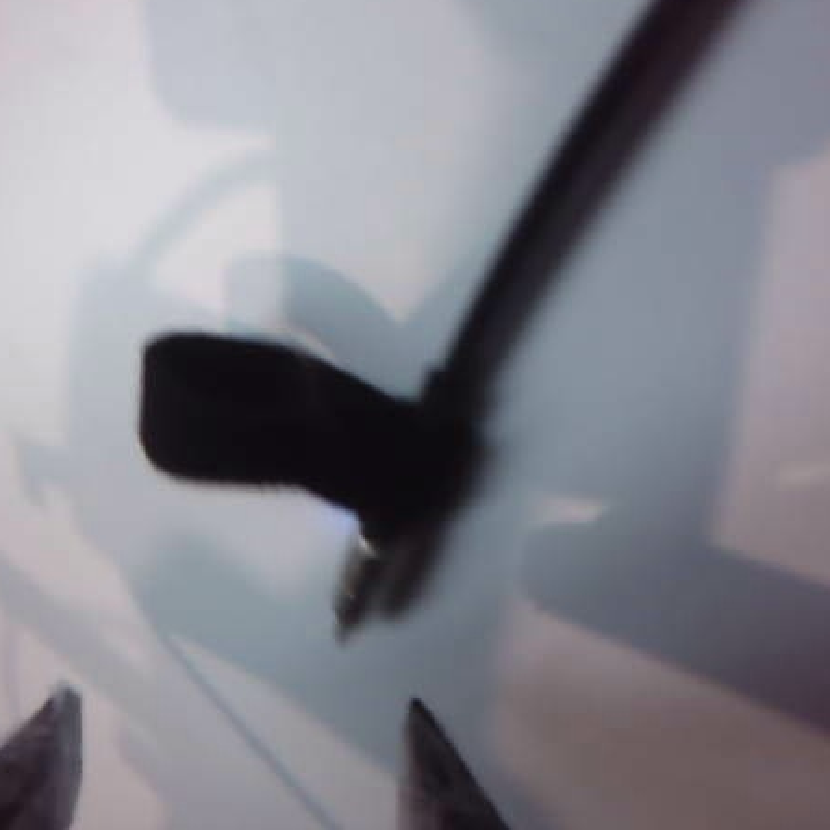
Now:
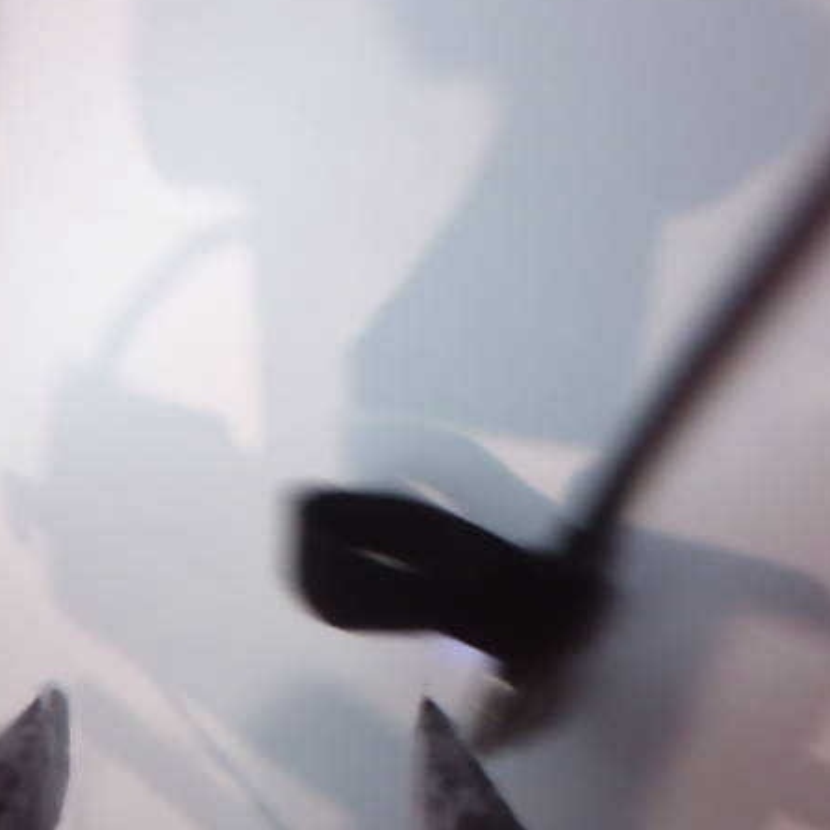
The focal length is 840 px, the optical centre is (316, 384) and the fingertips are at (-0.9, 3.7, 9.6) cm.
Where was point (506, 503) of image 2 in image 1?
[388, 352]
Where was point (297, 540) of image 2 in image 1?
[141, 387]
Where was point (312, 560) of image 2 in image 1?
[150, 408]
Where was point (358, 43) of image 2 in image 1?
out of view
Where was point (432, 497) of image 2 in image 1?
[312, 347]
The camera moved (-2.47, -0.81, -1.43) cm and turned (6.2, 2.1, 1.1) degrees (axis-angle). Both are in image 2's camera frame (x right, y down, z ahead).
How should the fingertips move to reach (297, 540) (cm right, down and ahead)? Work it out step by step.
In image 1: (141, 387)
Lens distortion: small
Corrected for the turn = (141, 387) rotated by (-6.2, -2.1, -1.1) degrees = (108, 482)
Parallax in x = 108 - 297 = -189 px
Pixels from centre = 108 - 316 = -208 px
Depth = (focal length × move right - pixels from centre × move ahead) / parallax = (840 × (-2.47) - (-208) × (-1.43)) / (-189) = (-2074.8 - 297.44) / (-189) = -2372.24 / (-189) = 12.6 cm
Right of the camera = (x - centre x) × depth / focal length = (297 - 316) × 12.6 / 840 = -0.3 cm
Down from the camera = (y - centre y) × depth / focal length = (540 - 384) × 12.6 / 840 = 2.3 cm
From the fingertips = (right, down, depth) - fingertips = (-0.3, 2.3, 12.6) - (-0.9, 3.7, 9.6) = (0.6, -1.4, 3.0) cm
Is that point where the fingertips would close? no
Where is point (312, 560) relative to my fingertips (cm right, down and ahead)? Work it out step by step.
In image 1: (150, 408)
Lens distortion: small
Corrected for the turn = (150, 408) rotated by (-6.2, -2.1, -1.1) degrees = (117, 504)
Parallax in x = 117 - 312 = -195 px
Pixels from centre = 117 - 316 = -199 px
Depth = (focal length × move right - pixels from centre × move ahead) / parallax = (840 × (-2.47) - (-199) × (-1.43)) / (-195) = (-2074.8 - 284.57) / (-195) = -2359.37 / (-195) = 12.1 cm
Right of the camera = (x - centre x) × depth / focal length = (312 - 316) × 12.1 / 840 = -0.1 cm
Down from the camera = (y - centre y) × depth / focal length = (560 - 384) × 12.1 / 840 = 2.5 cm
From the fingertips = (right, down, depth) - fingertips = (-0.1, 2.5, 12.1) - (-0.9, 3.7, 9.6) = (0.8, -1.2, 2.5) cm
Is that point where the fingertips would close? no
